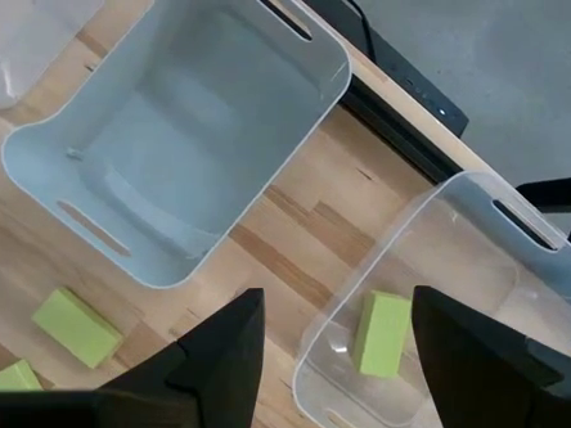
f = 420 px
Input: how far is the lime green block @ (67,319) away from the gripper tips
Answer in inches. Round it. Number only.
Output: 12
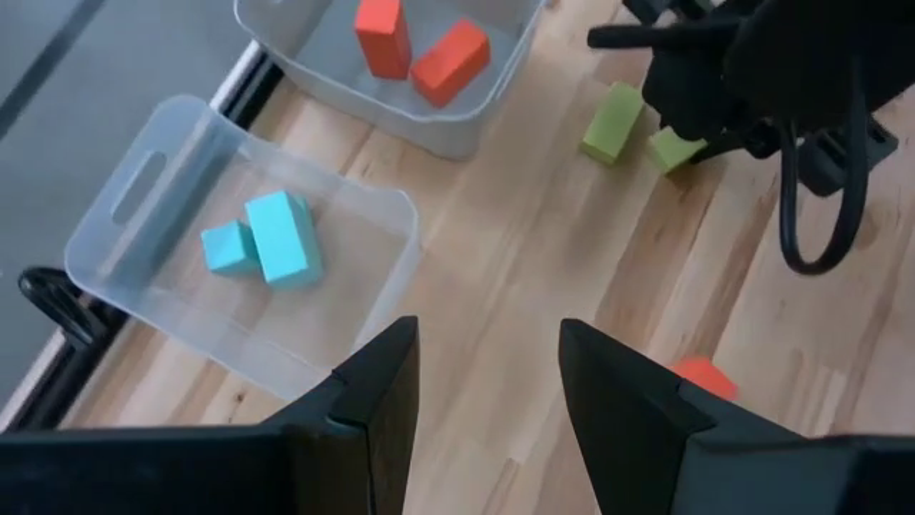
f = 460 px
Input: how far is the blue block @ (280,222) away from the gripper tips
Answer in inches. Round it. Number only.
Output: 10
